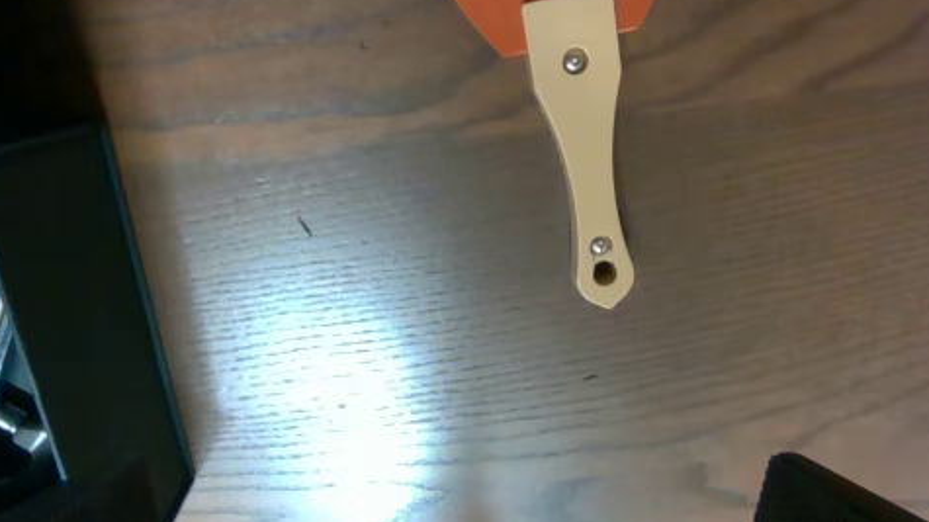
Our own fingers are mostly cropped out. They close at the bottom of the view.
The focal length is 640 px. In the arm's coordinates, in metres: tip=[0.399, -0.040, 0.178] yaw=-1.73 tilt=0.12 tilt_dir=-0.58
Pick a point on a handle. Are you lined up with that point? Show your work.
Handle: at (568, 20)
Spot straight below the gripper: (434, 214)
Offset right in the picture ≈ 0.049 m
Offset up in the picture ≈ 0.078 m
Picture right, in the arm's axes = (cos(yaw), sin(yaw)) = (cos(-1.73), sin(-1.73)) = (-0.159, -0.987)
Picture up, in the arm's axes = (-sin(yaw), cos(yaw)) = (0.987, -0.159)
Move = offset right × picture right + offset up × picture up = 0.049 × (-0.159, -0.987) + 0.078 × (0.987, -0.159) = (0.069, -0.061) m
New position = tip + move = (0.399, -0.040) + (0.069, -0.061) = (0.468, -0.101) m
Length of the move = √(0.069² + (-0.061)²) = 0.092 m
Lined up (within 0.02 m)? 0.092 ≥ 0.02, so no
